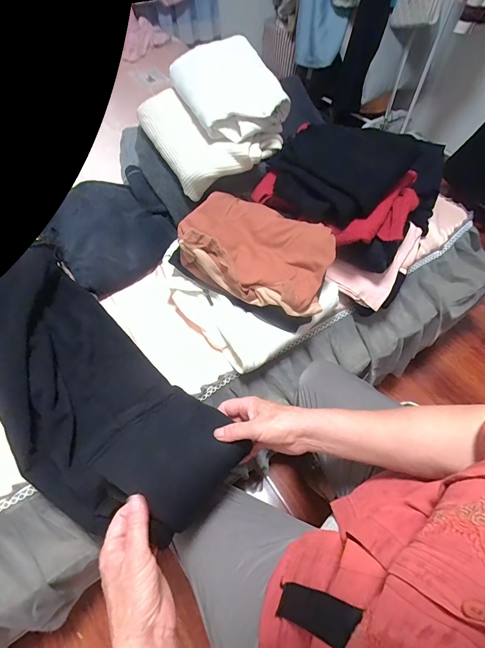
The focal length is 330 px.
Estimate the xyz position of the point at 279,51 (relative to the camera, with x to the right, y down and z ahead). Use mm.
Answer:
(229, -1700, 2077)

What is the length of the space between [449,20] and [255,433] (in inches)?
77.16

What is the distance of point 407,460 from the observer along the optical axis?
365 millimetres

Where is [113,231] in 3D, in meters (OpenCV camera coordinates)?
(-0.293, -0.208, 0.753)

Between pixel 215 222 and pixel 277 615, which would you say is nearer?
pixel 277 615

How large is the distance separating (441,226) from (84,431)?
0.949 meters

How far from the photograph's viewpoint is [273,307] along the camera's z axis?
60.5 centimetres

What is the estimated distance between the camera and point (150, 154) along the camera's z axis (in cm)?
79.9

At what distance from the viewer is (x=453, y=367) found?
3.791ft

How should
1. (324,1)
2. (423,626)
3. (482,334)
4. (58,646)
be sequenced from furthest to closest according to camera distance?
(324,1), (482,334), (58,646), (423,626)

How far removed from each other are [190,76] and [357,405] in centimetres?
75.3

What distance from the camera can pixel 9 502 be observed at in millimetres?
512

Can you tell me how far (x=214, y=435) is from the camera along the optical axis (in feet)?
1.400

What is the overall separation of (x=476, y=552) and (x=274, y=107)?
762 millimetres

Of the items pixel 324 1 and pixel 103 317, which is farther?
pixel 324 1

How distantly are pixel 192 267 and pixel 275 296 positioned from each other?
162 millimetres

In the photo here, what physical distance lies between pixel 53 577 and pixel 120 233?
25.62 inches

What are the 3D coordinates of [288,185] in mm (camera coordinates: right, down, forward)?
(96, -285, 686)

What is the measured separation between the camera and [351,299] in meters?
0.717

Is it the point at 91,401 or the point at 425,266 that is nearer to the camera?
the point at 91,401

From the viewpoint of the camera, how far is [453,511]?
237 mm

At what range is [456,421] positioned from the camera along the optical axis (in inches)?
13.92

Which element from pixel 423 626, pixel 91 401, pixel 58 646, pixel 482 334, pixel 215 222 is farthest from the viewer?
pixel 482 334
